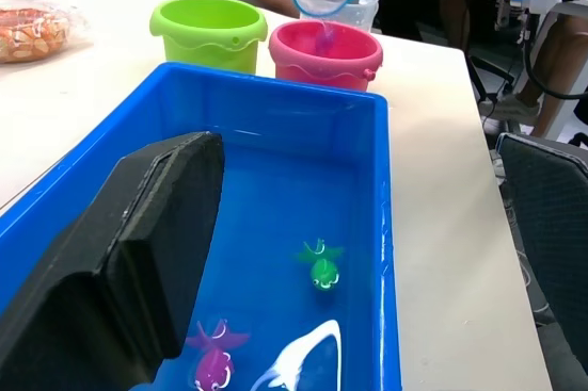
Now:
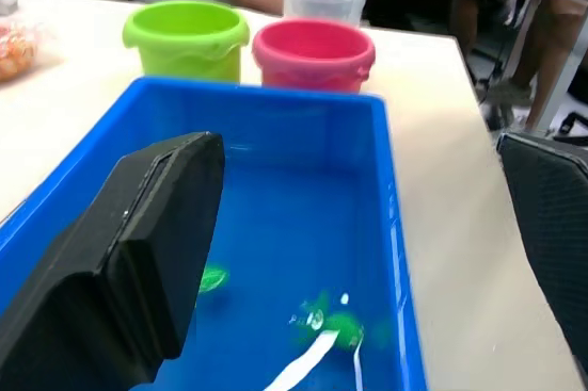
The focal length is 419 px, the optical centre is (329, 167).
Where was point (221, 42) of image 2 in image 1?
[241, 36]
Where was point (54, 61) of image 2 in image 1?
[85, 43]
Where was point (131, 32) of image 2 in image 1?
[158, 21]
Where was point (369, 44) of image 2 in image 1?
[378, 47]
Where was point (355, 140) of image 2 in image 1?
[357, 134]
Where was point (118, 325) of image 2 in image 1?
on the gripper
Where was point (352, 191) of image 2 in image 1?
[351, 181]
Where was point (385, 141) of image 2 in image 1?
[383, 134]
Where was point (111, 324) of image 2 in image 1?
on the gripper
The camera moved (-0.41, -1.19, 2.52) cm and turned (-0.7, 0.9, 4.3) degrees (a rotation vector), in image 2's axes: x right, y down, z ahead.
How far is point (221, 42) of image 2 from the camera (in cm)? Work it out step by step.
Same point in image 1: (241, 36)
Lens distortion: small
Corrected for the turn = (241, 36) rotated by (0.7, -0.9, -4.3) degrees = (224, 37)
Parallax in y = 37 − 42 = -5 px, too small to triangulate
Estimated depth ≈ 36.1 cm
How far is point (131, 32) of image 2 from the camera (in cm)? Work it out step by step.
Same point in image 1: (158, 21)
Lens distortion: small
Corrected for the turn = (158, 21) rotated by (0.7, -0.9, -4.3) degrees = (139, 28)
Parallax in x = 139 − 131 = 8 px, too small to triangulate
Estimated depth ≈ 35.7 cm
